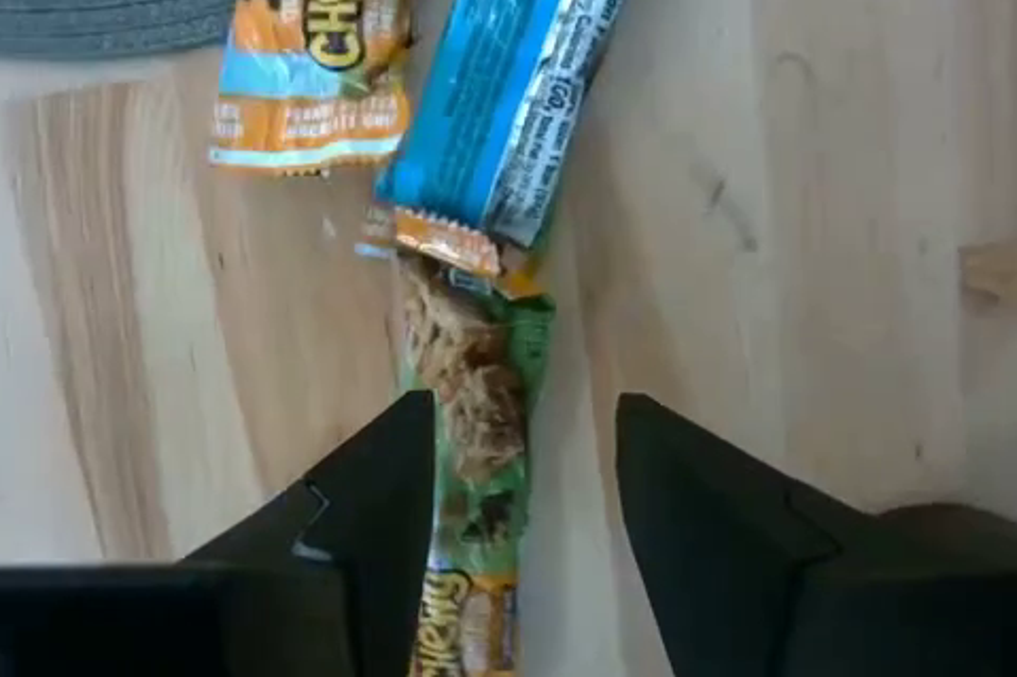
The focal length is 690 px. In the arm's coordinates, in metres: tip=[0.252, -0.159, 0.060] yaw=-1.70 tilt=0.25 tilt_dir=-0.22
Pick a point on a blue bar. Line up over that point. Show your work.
Blue bar: at (508, 71)
Where the gripper would land: (503, 366)
Error right in the image ≈ 0.001 m
Error up in the image ≈ 0.064 m
Image right, in the arm's axes = (cos(yaw), sin(yaw)) = (cos(-1.70), sin(-1.70)) = (-0.129, -0.992)
Image up, in the arm's axes = (-sin(yaw), cos(yaw)) = (0.992, -0.129)
Move = error right × image right + error up × image up = 0.001 × (-0.129, -0.992) + 0.064 × (0.992, -0.129) = (0.063, -0.009) m
Goal = tip + move = (0.252, -0.159) + (0.063, -0.009) = (0.315, -0.168) m
Distance to move = √(0.063² + (-0.009)²) = 0.064 m
Already lined up (within 0.02 m)? 0.064 ≥ 0.02, so no
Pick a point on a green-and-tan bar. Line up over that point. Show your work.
Green-and-tan bar: at (472, 423)
Where the gripper would land: (503, 366)
Error right in the image ≈ -0.007 m
Error up in the image ≈ -0.013 m
Image right, in the arm's axes = (cos(yaw), sin(yaw)) = (cos(-1.70), sin(-1.70)) = (-0.129, -0.992)
Image up, in the arm's axes = (-sin(yaw), cos(yaw)) = (0.992, -0.129)
Move = error right × image right + error up × image up = -0.007 × (-0.129, -0.992) + (-0.013) × (0.992, -0.129) = (-0.012, 0.009) m
Goal = tip + move = (0.252, -0.159) + (-0.012, 0.009) = (0.240, -0.150) m
Distance to move = √((-0.012)² + 0.009²) = 0.015 m
Already lined up (within 0.02 m)? 0.015 < 0.02, so yes
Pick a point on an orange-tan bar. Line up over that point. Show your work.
Orange-tan bar: at (308, 30)
Where the gripper would land: (503, 366)
Error right in the image ≈ -0.039 m
Error up in the image ≈ 0.070 m
Image right, in the arm's axes = (cos(yaw), sin(yaw)) = (cos(-1.70), sin(-1.70)) = (-0.129, -0.992)
Image up, in the arm's axes = (-sin(yaw), cos(yaw)) = (0.992, -0.129)
Move = error right × image right + error up × image up = -0.039 × (-0.129, -0.992) + 0.070 × (0.992, -0.129) = (0.074, 0.030) m
Goal = tip + move = (0.252, -0.159) + (0.074, 0.030) = (0.326, -0.129) m
Distance to move = √(0.074² + 0.030²) = 0.080 m
Already lined up (within 0.02 m)? 0.080 ≥ 0.02, so no
